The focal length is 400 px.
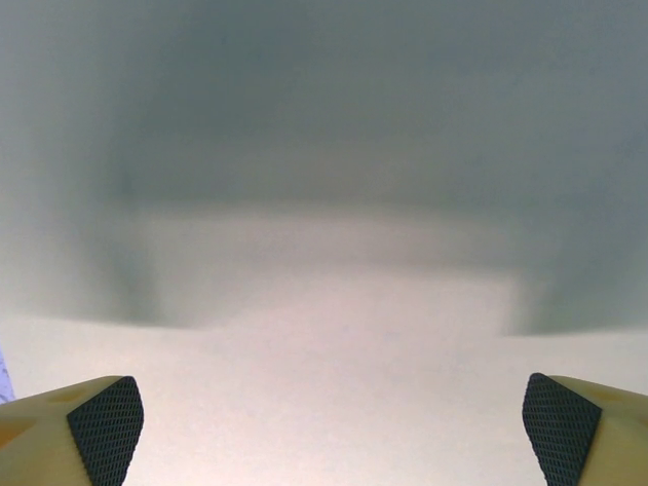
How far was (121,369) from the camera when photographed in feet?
0.378

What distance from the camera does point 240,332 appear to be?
0.109 metres

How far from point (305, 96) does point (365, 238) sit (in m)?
0.035

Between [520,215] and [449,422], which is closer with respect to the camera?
[520,215]

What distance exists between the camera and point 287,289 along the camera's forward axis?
103 mm

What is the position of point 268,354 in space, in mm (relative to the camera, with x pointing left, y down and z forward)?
(15, 31, 111)

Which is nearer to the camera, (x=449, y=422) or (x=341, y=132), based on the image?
(x=341, y=132)

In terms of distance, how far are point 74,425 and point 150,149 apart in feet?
0.187

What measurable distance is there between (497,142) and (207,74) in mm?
63

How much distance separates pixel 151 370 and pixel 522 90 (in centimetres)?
11.8

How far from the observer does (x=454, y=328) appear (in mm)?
105

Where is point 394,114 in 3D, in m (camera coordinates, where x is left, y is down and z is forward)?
(-0.015, -0.027, 0.085)

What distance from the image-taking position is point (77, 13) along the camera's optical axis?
8.0 cm

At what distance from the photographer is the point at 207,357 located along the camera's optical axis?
112 millimetres

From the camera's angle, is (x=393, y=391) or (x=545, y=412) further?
(x=393, y=391)

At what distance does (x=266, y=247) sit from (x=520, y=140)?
62 mm

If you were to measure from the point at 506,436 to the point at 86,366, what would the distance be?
12.6 centimetres

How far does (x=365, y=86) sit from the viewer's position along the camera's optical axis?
0.083m

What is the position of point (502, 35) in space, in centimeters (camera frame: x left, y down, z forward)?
(-3.5, -4.1, 7.9)

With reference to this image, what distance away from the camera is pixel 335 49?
81 mm

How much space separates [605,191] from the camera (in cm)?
9.0
